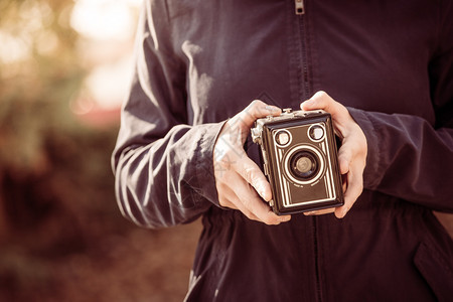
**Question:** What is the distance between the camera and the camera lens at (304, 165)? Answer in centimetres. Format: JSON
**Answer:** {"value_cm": 88.4}

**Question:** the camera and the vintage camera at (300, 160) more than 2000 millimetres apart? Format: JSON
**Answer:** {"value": false}

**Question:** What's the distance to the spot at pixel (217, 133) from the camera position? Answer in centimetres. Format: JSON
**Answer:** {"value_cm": 91.9}

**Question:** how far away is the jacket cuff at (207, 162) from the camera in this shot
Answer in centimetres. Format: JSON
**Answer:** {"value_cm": 92.7}

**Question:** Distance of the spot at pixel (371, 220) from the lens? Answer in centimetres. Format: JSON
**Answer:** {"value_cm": 99.6}

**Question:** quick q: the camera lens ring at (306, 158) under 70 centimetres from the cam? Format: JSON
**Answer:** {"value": false}

